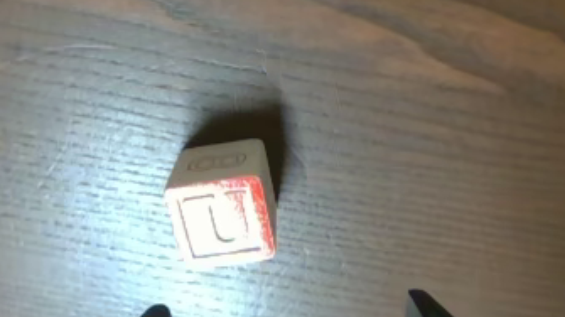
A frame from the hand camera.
Question: Along the viewing direction, how far away is point [479, 297]?
Answer: 0.218 m

Question: From where this photo was taken, how far away is point [270, 115]?
Answer: 0.188 m

Question: distance from camera to point [385, 220]?
Answer: 0.204 m

Question: Is distance camera to point [343, 152] smaller than 0.09 m? (Y/N)
Answer: N

Question: What depth does the camera see point [515, 253] at?
Answer: 0.210 m

